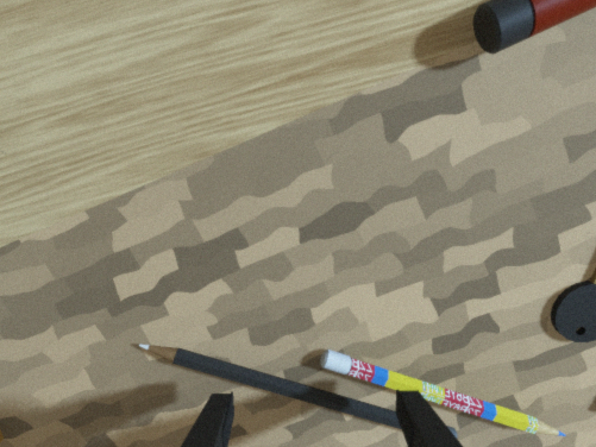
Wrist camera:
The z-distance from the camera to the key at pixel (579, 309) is 16.0 cm.
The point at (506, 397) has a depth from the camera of 17.6 cm.
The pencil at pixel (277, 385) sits 16.5 cm from the camera.
